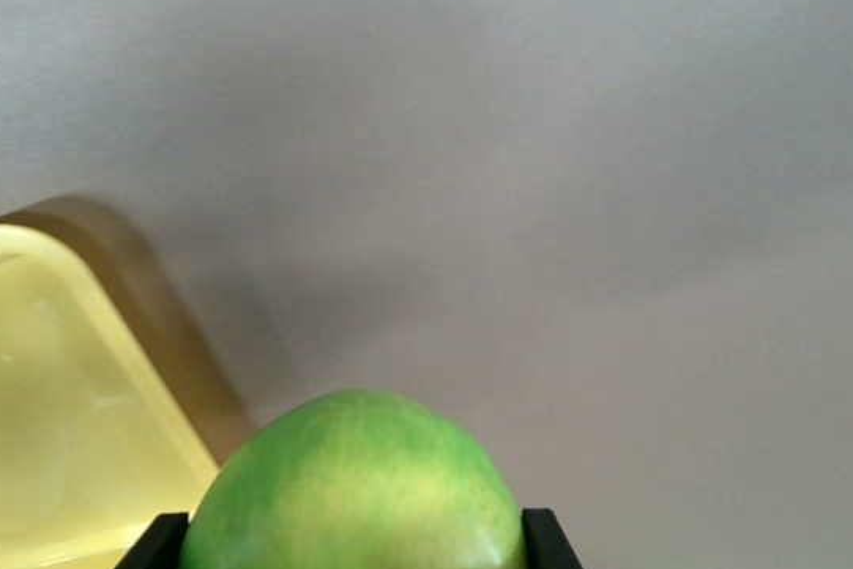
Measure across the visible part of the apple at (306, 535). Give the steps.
True span ≈ 7.3 cm
Edges: (186, 535), (522, 535)
Span in the image = 522 − 186 = 336 px
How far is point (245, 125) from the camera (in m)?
0.279
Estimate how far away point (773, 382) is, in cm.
34.5
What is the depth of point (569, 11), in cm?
25.3
